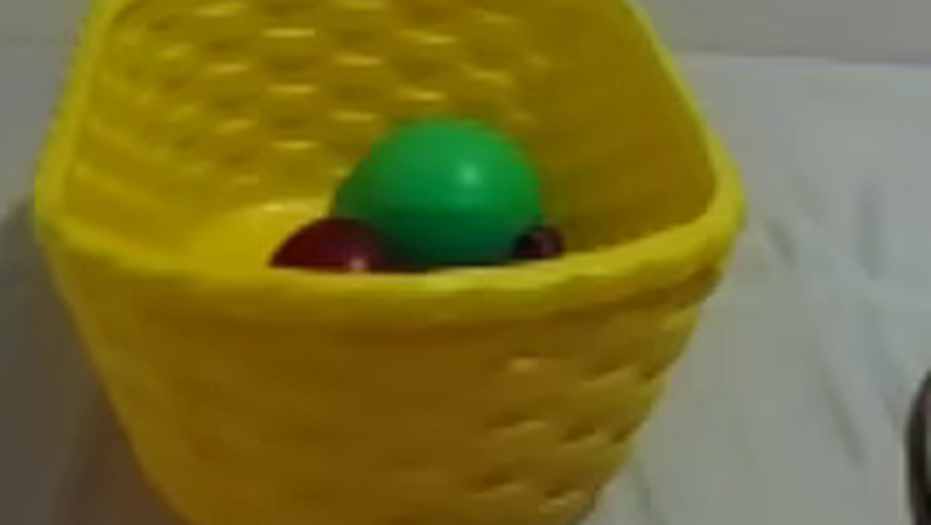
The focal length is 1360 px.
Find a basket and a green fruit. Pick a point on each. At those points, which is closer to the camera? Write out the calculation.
Basket: pixel (372, 376), depth ~ 31.2 cm
Green fruit: pixel (439, 187), depth ~ 43.9 cm
Compare the depths: 31.2 < 43.9
Closer to the camera: basket
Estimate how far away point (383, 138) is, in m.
0.459
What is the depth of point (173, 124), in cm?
46.9
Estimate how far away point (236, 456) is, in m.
0.336
